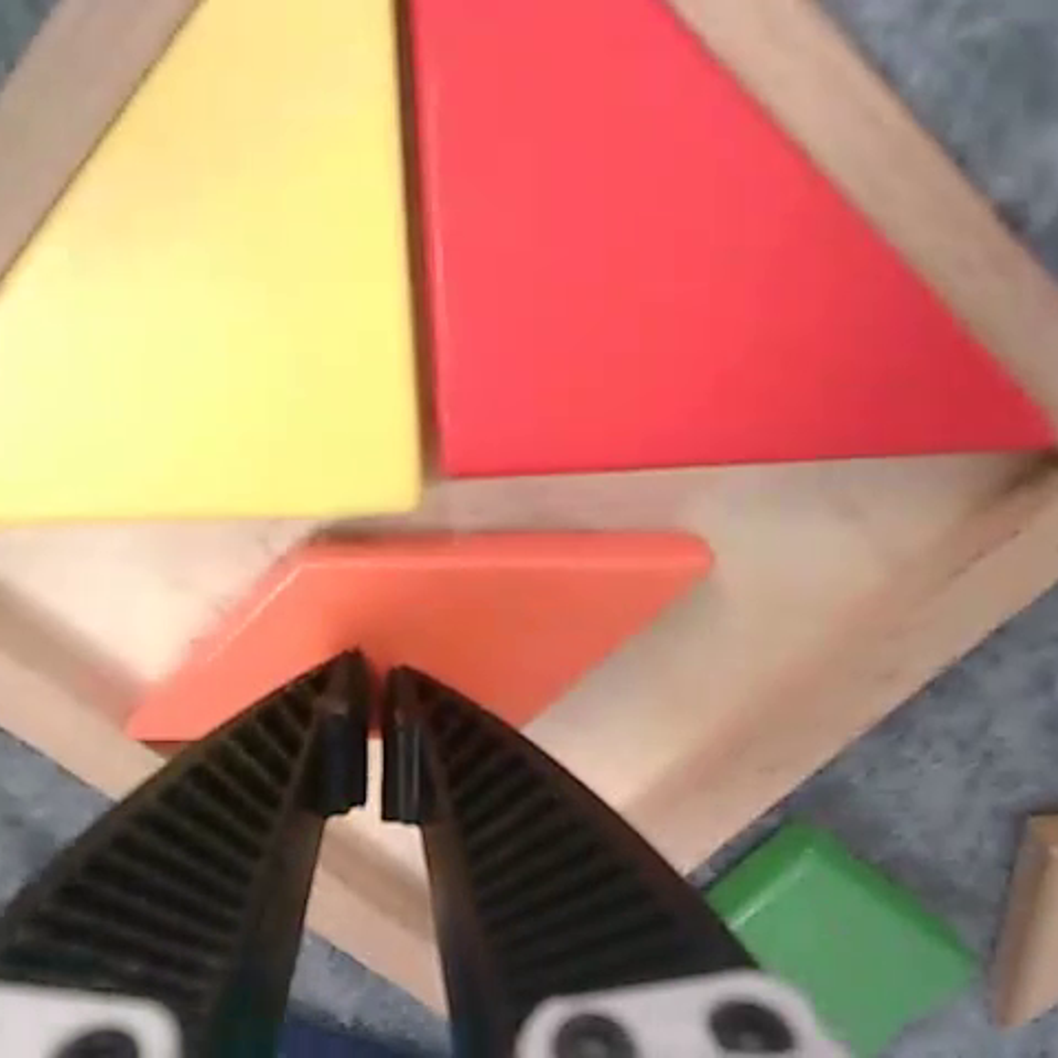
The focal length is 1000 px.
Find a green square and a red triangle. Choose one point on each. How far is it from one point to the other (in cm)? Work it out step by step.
Green square: at (821, 920), depth: about 14.1 cm
Red triangle: at (660, 296), depth: about 10.7 cm
Gap across the image: about 8.6 cm
Depth gap = 14.1 - 10.7 = 3.4 cm
Total distance = sqrt(gap across the image^2 + depth gap^2) = sqrt(8.6^2 + 3.4^2) = 9.2 cm
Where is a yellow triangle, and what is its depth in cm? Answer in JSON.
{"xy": [190, 351], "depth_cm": 11.1}
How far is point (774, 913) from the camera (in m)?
0.141
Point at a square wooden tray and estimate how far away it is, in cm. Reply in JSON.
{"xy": [865, 571], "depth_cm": 12.6}
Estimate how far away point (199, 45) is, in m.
0.100
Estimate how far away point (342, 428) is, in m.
0.113
